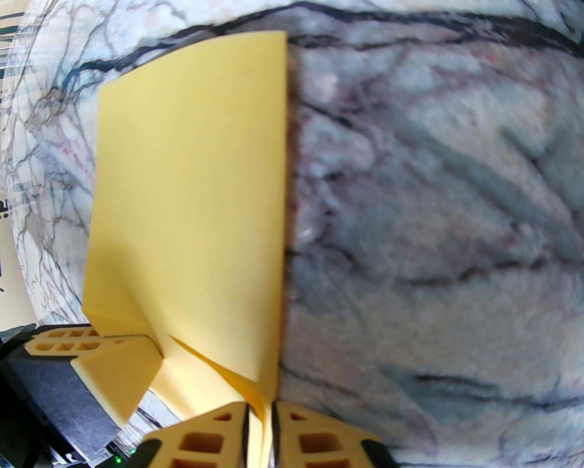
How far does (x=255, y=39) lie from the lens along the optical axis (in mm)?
61

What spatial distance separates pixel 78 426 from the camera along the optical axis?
88 millimetres

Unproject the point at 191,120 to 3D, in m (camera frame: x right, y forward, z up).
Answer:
(-0.020, 0.079, 0.032)

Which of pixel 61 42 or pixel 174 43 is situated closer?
pixel 174 43

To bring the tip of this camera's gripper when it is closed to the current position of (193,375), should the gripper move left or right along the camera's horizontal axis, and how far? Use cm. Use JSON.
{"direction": "left", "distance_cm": 3.1}

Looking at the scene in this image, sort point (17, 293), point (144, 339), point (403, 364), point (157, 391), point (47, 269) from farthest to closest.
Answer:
point (17, 293) → point (47, 269) → point (157, 391) → point (144, 339) → point (403, 364)

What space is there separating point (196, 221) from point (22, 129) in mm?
286

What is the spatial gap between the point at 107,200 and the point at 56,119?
8.9cm

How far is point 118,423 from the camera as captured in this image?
0.310 ft

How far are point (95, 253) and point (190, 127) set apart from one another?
0.295 feet

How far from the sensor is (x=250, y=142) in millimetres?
70

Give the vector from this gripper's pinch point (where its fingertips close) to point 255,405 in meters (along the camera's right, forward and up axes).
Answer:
(-0.005, 0.007, -0.011)

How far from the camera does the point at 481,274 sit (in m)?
0.05

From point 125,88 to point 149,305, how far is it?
0.09 metres

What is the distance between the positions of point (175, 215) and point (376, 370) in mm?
73

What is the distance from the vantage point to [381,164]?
5.5 cm

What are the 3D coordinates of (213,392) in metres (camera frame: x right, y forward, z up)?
(-0.020, 0.110, -0.062)

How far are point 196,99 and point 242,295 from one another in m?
0.06

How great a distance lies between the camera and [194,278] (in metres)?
0.10

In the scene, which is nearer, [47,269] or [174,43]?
[174,43]

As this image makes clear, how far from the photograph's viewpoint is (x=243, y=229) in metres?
0.08

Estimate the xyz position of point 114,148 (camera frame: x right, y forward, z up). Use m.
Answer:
(-0.059, 0.106, 0.034)

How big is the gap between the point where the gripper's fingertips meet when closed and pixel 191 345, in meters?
0.04

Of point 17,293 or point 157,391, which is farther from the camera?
point 17,293

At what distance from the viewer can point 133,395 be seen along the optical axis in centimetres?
10.5

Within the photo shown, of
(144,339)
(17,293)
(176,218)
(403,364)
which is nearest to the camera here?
(403,364)

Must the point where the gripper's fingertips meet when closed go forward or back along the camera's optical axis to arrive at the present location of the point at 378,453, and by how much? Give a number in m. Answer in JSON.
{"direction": "back", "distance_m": 0.039}
